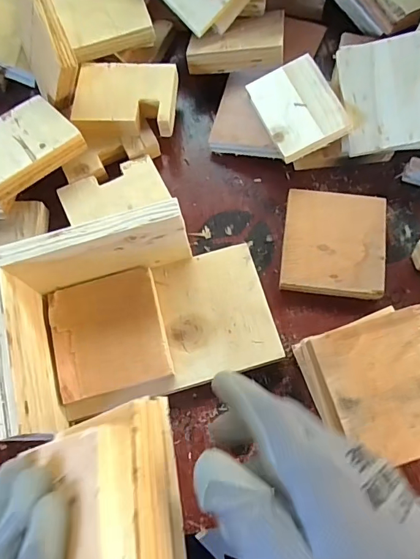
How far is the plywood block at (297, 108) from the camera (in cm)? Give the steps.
Edge pixels: (277, 68), (321, 148)
Physical size ≈ 8.2 cm
Apparent size = √((321 − 277)² + (148 − 68)²) = 91 px
Focal length ≈ 440 px
Depth = focal length × physical size ÷ apparent size = 440 × 8.2 ÷ 91 = 39.6 cm
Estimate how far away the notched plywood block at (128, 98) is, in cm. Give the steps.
Edge pixels: (72, 103), (176, 103)
Physical size ≈ 9.8 cm
Apparent size = 176 − 72 = 104 px
Depth = focal length × physical size ÷ apparent size = 440 × 9.8 ÷ 104 = 41.5 cm
